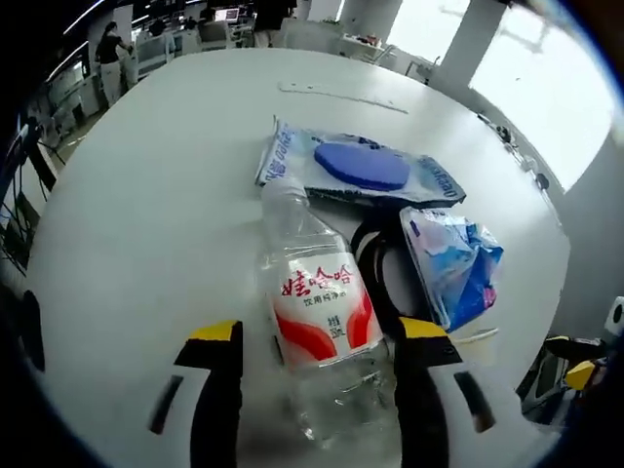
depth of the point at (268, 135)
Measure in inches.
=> 9.0in.
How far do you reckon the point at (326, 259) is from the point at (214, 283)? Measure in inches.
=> 3.4in.
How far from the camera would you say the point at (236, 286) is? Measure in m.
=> 0.133m.
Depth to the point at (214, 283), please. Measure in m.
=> 0.131m.
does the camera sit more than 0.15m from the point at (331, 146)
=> Yes.
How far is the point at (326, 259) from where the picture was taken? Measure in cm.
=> 9.8cm.
